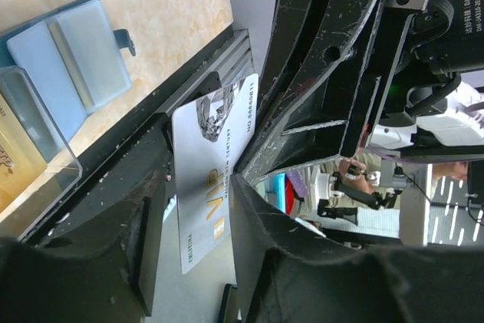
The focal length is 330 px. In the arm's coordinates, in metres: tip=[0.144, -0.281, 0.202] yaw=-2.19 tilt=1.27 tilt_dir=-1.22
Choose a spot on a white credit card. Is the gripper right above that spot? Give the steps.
White credit card: at (209, 163)
Going straight down, the gripper lands at: (194, 182)
Gap right in the image ≈ -0.004 m
Gap up in the image ≈ 0.008 m
Image right, in the arm's axes = (cos(yaw), sin(yaw)) = (cos(-2.19), sin(-2.19)) = (-0.580, -0.814)
Image up, in the arm's axes = (-sin(yaw), cos(yaw)) = (0.814, -0.580)
Move = gap right × image right + gap up × image up = -0.004 × (-0.580, -0.814) + 0.008 × (0.814, -0.580) = (0.009, -0.001) m
New position = tip + move = (0.144, -0.281) + (0.009, -0.001) = (0.153, -0.282) m
Distance to move = √(0.009² + (-0.001)²) = 0.009 m
Lined up (within 0.02 m)? 0.009 < 0.02, so yes
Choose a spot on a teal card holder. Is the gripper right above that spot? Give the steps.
Teal card holder: at (70, 55)
Going straight down, the gripper lands at: (194, 182)
Gap right in the image ≈ 0.078 m (as if seen from straight overhead; perspective puts the point's pixel left of the landing spot)
Gap up in the image ≈ 0.102 m
Image right, in the arm's axes = (cos(yaw), sin(yaw)) = (cos(-2.19), sin(-2.19)) = (-0.580, -0.814)
Image up, in the arm's axes = (-sin(yaw), cos(yaw)) = (0.814, -0.580)
Move = gap right × image right + gap up × image up = 0.078 × (-0.580, -0.814) + 0.102 × (0.814, -0.580) = (0.038, -0.123) m
New position = tip + move = (0.144, -0.281) + (0.038, -0.123) = (0.182, -0.404) m
Distance to move = √(0.038² + (-0.123)²) = 0.129 m
Lined up (within 0.02 m)? 0.129 ≥ 0.02, so no
